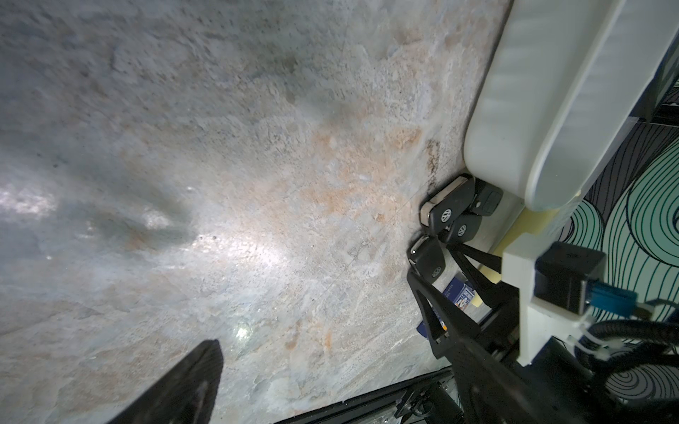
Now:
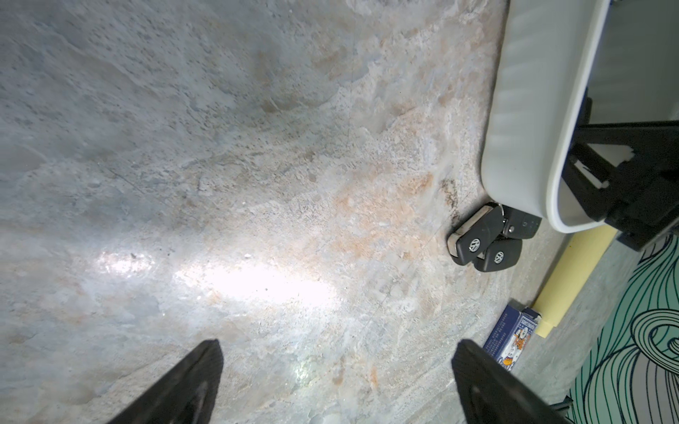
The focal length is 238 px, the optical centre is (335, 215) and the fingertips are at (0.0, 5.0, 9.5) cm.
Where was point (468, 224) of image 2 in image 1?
[442, 193]
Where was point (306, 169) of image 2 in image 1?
[284, 82]
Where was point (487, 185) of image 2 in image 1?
[468, 154]
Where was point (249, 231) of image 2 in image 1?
[196, 155]
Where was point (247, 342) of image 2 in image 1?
[184, 302]
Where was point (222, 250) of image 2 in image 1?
[151, 174]
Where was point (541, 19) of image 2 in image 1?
out of view
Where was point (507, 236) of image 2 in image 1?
[472, 210]
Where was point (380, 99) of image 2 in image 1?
[386, 12]
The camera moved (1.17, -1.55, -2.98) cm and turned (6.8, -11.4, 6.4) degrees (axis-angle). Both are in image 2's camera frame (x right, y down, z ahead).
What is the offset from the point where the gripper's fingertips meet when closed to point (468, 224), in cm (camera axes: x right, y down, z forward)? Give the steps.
Same point in image 1: (442, 193)
Lens distortion: small
Corrected for the turn = (442, 193) rotated by (-6.8, 11.4, -6.4) degrees = (502, 204)
Disparity in x = 502 - 468 = 34 px
Pixels from centre = 502 - 335 = 167 px
Depth = (focal length * move right - pixels from centre * move ahead) / disparity = (238 * 1.17 - 167 * (-2.98)) / 34 = (278.46 - (-497.66)) / 34 = 776.12 / 34 = 22.8 cm
Right of the camera = (x - centre x) * depth / focal length = (468 - 335) * 22.8 / 238 = 12.7 cm
Down from the camera = (y - centre y) * depth / focal length = (224 - 215) * 22.8 / 238 = 0.9 cm
From the fingertips = (right, down, depth) - fingertips = (12.7, 0.9, 22.8) - (0.0, 5.0, 9.5) = (12.7, -4.1, 13.3) cm
Would closing now pinch that exact spot? no
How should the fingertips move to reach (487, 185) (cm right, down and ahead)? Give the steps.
Same point in image 1: (468, 154)
Lens distortion: small
Corrected for the turn = (468, 154) rotated by (-6.8, 11.4, -6.4) degrees = (526, 158)
Disparity in x = 526 - 487 = 39 px
Pixels from centre = 526 - 335 = 191 px
Depth = (focal length * move right - pixels from centre * move ahead) / disparity = (238 * 1.17 - 191 * (-2.98)) / 39 = (278.46 - (-569.18)) / 39 = 847.64 / 39 = 21.7 cm
Right of the camera ≈ 13.9 cm
Down from the camera ≈ -2.5 cm
From the fingertips = (right, down, depth) - fingertips = (13.9, -2.5, 21.7) - (0.0, 5.0, 9.5) = (13.9, -7.5, 12.2) cm
Would closing now pinch that exact spot? no
